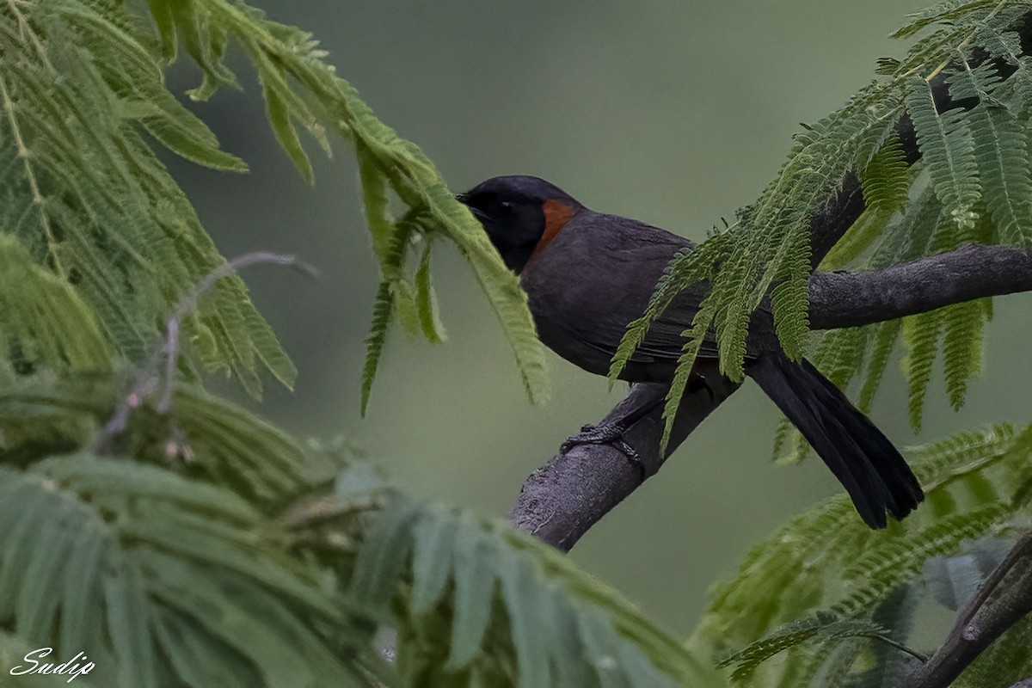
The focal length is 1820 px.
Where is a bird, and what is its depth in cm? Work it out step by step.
Position in the image: (617, 291)
Edges: (469, 192), (923, 497)
Apparent size = √((923 − 469)² + (497 − 192)²) = 547 px
Physical size ≈ 22.5 cm
Distance = focal length × physical size / apparent size = 1820 × 22.5 / 547 = 74.9 cm
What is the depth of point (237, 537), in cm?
37.5
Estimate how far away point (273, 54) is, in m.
0.47
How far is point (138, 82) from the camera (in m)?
0.49
